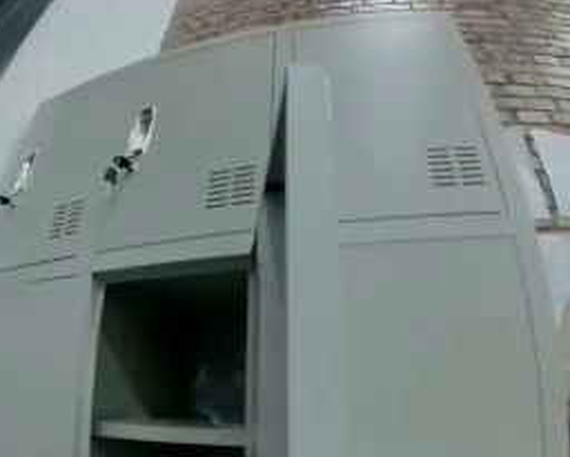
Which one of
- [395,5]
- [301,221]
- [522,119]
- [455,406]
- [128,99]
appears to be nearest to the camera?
[301,221]

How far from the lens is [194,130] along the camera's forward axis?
52.7cm

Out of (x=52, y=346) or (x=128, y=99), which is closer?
(x=52, y=346)

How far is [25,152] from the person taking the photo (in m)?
0.648

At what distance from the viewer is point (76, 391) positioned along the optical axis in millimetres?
364

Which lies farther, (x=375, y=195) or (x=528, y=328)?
(x=375, y=195)

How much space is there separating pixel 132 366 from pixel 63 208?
28.9 centimetres

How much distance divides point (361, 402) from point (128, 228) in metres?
0.387

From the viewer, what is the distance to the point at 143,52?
1.356 metres

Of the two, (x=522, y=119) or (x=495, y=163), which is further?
(x=522, y=119)

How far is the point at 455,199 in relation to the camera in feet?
1.251

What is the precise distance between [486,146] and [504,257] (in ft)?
0.528

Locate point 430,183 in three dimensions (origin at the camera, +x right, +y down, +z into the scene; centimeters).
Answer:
(17.6, -5.9, 39.8)

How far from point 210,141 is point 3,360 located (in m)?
0.469

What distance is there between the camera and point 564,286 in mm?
676

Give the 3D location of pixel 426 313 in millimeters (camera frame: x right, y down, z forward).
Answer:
(148, 84, 325)

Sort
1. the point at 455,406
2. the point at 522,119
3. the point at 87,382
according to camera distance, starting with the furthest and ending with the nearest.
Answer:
the point at 522,119 → the point at 87,382 → the point at 455,406

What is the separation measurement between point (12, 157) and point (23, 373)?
509mm

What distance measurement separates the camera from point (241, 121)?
512 millimetres

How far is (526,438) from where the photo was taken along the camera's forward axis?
24.1 centimetres

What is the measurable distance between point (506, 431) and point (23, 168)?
0.908 m

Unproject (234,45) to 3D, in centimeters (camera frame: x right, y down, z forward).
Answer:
(-9.3, -34.4, 62.0)

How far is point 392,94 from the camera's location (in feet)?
1.577
